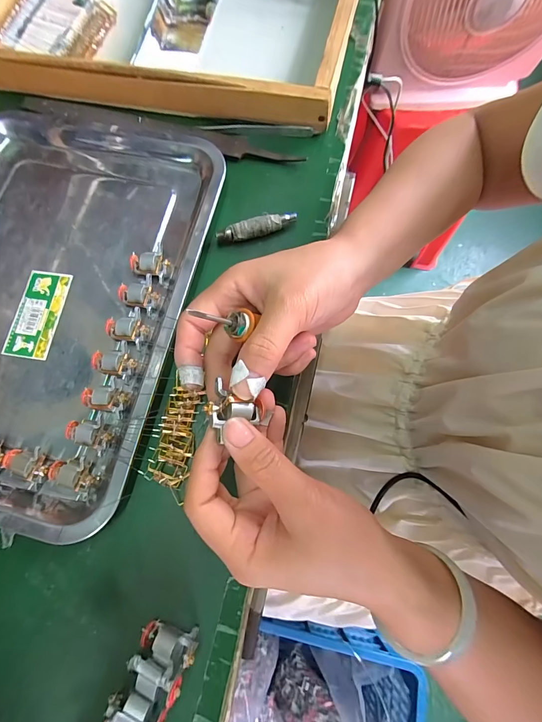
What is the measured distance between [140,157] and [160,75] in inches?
3.02

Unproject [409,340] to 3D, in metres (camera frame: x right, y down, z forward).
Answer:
(0.147, -0.024, 0.391)

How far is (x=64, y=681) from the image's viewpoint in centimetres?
22.4

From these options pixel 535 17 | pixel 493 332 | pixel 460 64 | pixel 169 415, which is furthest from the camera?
pixel 460 64

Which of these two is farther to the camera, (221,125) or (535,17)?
(535,17)

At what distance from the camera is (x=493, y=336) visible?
0.737ft

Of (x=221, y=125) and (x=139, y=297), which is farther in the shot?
(x=221, y=125)

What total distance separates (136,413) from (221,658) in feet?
0.547

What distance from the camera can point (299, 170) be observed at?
329 mm

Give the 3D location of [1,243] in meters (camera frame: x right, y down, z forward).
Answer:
(-0.252, -0.110, 0.300)

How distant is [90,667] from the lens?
0.742 ft

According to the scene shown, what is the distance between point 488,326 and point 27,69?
48.0 centimetres

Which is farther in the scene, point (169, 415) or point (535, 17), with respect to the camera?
point (535, 17)

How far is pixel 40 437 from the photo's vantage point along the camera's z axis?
260mm

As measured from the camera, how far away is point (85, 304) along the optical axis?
0.290m

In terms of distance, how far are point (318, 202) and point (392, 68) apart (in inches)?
24.76

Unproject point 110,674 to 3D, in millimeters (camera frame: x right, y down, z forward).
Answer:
(-104, 199, 224)

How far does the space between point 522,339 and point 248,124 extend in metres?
0.299

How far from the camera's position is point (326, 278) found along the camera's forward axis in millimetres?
189

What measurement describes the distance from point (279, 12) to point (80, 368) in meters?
0.452

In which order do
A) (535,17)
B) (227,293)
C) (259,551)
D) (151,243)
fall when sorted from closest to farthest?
(259,551) < (227,293) < (151,243) < (535,17)

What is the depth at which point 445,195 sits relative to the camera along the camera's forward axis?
25.7cm

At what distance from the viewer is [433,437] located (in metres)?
0.300
